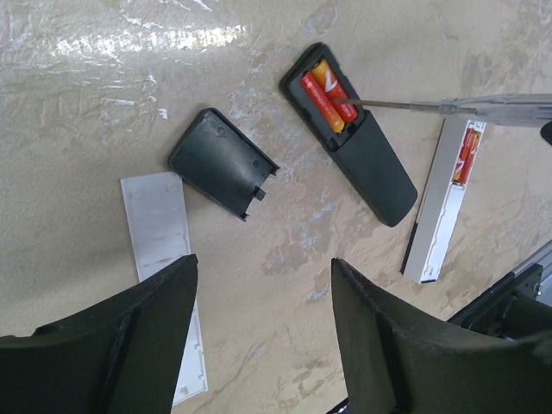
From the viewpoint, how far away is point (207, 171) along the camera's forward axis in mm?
175

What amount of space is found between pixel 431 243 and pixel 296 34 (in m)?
0.205

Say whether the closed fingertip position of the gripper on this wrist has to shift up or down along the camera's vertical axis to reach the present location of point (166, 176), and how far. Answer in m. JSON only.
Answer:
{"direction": "up", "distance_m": 0.041}

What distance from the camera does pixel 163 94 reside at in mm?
159

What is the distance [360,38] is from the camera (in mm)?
214

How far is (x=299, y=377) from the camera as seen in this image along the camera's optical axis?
0.278 m

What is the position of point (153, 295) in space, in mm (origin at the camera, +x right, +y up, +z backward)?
(-37, -25, -97)

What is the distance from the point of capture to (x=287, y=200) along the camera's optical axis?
0.218 meters

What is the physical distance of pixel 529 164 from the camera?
16.03 inches

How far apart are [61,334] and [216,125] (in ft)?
0.416

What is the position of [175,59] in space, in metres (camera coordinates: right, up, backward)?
(-0.050, 0.071, -0.158)

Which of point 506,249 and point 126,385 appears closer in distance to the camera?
point 126,385

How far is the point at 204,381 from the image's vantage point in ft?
0.726

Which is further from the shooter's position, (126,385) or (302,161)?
(302,161)

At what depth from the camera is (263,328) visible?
0.239 metres

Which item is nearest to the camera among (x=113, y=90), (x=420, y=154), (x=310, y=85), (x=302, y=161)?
(x=113, y=90)

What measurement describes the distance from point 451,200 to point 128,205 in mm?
252

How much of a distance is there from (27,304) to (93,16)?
0.130 m

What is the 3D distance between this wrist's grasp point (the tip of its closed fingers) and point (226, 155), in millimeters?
65

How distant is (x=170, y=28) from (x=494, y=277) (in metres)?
0.483

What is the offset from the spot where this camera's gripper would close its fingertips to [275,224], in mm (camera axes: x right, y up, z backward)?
(4, 15, -71)

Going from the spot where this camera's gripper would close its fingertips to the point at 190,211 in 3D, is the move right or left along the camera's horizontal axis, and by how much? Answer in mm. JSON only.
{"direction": "left", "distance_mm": 42}

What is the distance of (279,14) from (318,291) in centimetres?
18.9

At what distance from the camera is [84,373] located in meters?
0.062

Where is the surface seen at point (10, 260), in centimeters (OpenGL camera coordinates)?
(-11.8, -2.2, -14.5)

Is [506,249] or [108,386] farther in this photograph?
[506,249]

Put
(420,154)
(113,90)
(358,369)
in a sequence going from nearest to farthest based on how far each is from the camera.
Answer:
(358,369) → (113,90) → (420,154)
